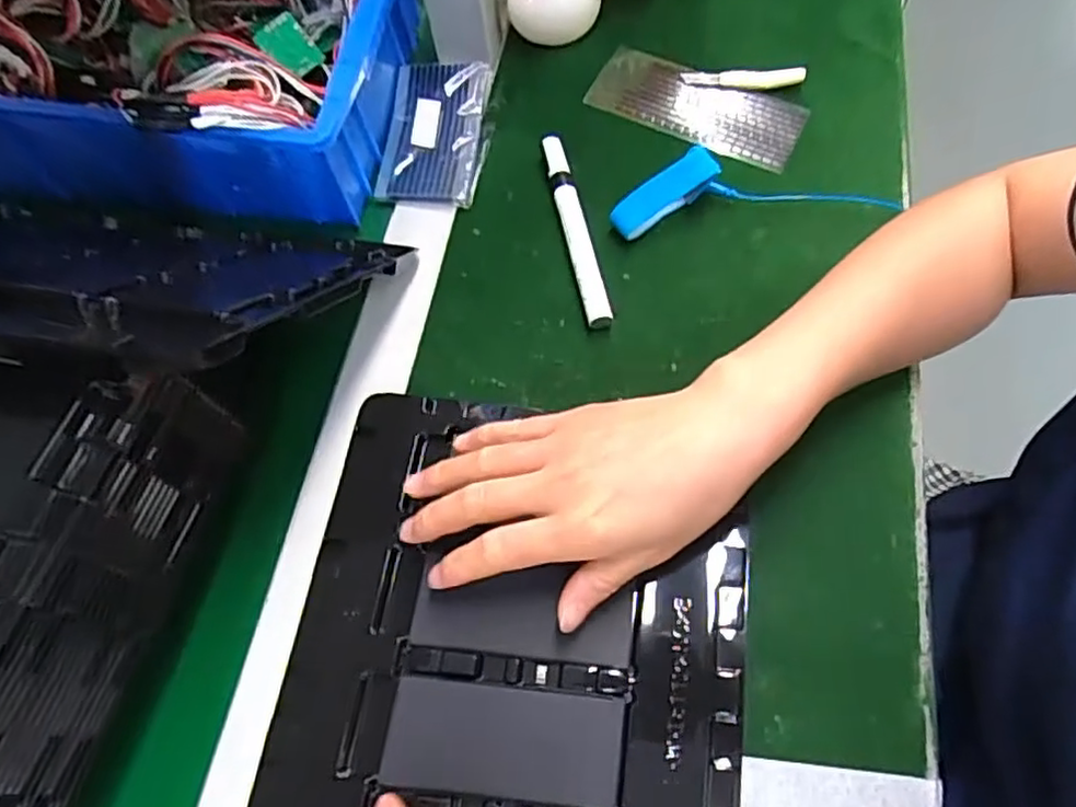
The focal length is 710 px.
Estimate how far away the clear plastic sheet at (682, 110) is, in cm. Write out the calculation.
Edge pixels: (595, 77), (797, 141)
Actual size across the line of sight ≈ 15.3 cm
Size in the image = √((797 - 595)² + (141 - 77)²) = 212 px
Depth = focal length × actual size / size in the image = 710 × 15.3 / 212 = 51.2 cm
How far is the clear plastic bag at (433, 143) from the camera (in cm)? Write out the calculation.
Edge pixels: (452, 64), (422, 203)
Actual size across the line of sight ≈ 9.5 cm
Size in the image = √((452 - 422)² + (203 - 64)²) = 142 px
Depth = focal length × actual size / size in the image = 710 × 9.5 / 142 = 47.5 cm
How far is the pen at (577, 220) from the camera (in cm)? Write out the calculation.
Edge pixels: (550, 134), (602, 329)
Actual size across the line of sight ≈ 12.8 cm
Size in the image = √((602 - 550)² + (329 - 134)²) = 202 px
Depth = focal length × actual size / size in the image = 710 × 12.8 / 202 = 45.0 cm
